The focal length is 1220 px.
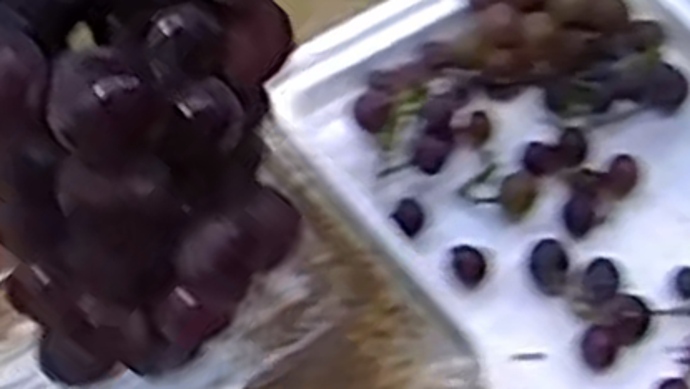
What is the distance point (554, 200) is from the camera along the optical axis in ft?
2.390

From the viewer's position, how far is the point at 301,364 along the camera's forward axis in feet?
1.891

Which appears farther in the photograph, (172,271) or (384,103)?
(384,103)

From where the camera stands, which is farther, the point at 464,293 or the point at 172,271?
the point at 464,293

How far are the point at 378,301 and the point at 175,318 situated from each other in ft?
0.915

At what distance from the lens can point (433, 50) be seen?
0.794 m

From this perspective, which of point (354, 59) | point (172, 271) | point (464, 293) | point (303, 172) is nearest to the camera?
point (172, 271)

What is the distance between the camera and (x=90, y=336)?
328 millimetres

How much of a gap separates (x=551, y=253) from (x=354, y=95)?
0.162 metres

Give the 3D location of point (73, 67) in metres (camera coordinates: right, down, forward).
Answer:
(-0.058, -0.027, 0.270)

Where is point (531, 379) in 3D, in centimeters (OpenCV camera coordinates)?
(10.4, 10.4, 67.6)

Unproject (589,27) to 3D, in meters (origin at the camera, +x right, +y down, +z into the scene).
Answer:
(0.151, -0.103, 0.746)

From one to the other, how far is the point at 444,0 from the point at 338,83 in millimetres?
90

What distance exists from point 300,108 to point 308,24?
0.094 metres

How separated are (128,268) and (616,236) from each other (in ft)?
1.564

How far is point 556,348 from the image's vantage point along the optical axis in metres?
0.692

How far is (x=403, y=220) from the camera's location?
28.46 inches

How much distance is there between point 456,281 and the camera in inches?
27.86

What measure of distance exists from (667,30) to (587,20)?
0.094 m

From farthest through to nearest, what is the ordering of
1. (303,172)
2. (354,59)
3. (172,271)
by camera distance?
(354,59) > (303,172) > (172,271)

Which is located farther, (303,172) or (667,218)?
(667,218)

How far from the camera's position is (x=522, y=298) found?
2.315ft

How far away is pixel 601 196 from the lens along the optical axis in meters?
0.741
